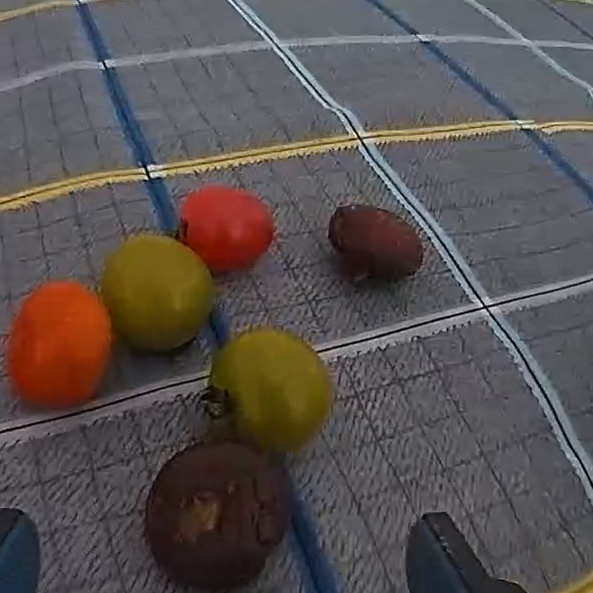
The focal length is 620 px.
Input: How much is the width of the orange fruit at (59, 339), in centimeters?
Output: About 3.1cm.
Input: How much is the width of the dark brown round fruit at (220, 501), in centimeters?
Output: About 3.5cm.
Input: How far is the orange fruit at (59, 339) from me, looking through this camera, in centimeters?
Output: 16.9cm.
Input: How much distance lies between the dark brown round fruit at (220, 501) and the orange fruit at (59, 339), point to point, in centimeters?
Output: Roughly 6.4cm in a straight line.
